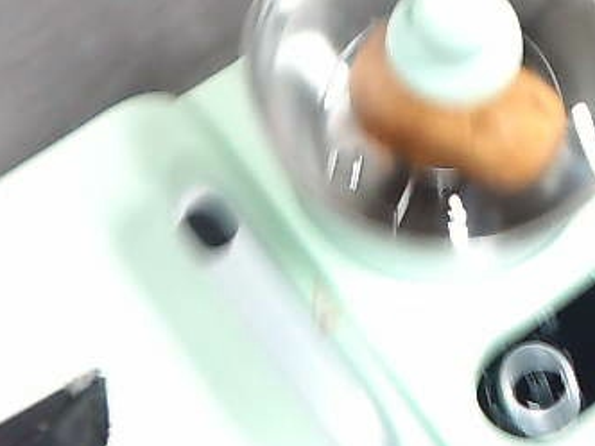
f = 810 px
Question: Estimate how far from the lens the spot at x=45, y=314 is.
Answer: 14.2 in

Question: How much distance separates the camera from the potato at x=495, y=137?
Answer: 12.1 in

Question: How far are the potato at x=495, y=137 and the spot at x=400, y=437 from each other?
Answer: 5.0 in

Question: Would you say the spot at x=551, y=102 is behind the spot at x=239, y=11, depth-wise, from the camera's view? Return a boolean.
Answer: false

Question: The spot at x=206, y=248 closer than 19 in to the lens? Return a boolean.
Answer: true

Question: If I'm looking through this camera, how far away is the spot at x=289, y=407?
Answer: 13.3 in

